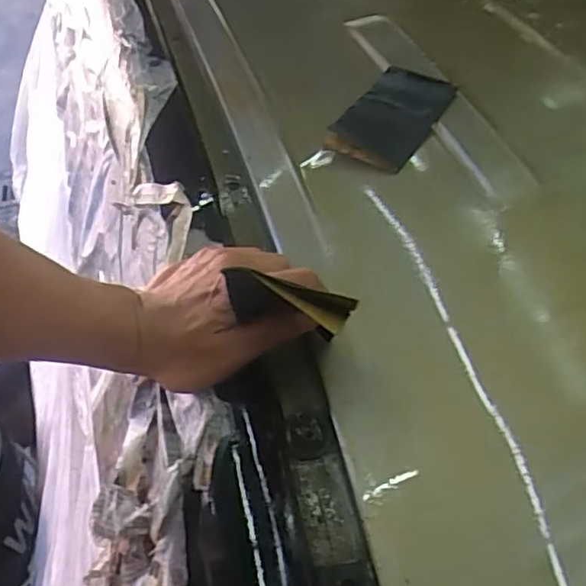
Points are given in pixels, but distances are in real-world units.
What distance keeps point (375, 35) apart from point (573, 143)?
303 mm

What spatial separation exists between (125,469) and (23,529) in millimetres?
751

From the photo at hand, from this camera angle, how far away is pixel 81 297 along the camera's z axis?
0.36m

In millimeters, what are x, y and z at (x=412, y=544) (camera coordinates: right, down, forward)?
(66, 140, 336)

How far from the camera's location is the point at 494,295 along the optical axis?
1.368 feet

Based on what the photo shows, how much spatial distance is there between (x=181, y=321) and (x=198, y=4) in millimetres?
558

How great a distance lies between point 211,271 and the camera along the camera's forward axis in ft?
1.24

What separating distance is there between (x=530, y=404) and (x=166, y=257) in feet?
0.92

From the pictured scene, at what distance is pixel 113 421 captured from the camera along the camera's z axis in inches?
21.10

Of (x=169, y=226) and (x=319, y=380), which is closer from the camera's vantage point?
(x=319, y=380)

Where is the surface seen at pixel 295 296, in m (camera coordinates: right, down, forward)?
(0.001, 0.002, 0.302)

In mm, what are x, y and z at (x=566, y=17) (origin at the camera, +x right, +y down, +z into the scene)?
(309, -311, 687)

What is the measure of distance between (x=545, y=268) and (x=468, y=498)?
0.584ft

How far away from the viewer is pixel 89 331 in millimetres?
347

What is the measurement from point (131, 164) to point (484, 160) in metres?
0.32

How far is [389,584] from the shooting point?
0.33m

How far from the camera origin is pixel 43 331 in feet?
1.09

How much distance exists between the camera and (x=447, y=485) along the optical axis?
0.35 meters

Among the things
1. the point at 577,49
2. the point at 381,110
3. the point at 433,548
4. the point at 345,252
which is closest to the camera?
the point at 433,548

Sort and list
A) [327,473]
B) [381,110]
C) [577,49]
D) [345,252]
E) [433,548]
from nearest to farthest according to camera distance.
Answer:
[433,548], [327,473], [345,252], [381,110], [577,49]

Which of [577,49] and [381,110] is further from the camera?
[577,49]

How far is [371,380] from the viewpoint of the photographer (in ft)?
1.26

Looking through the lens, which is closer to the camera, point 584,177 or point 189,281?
point 189,281
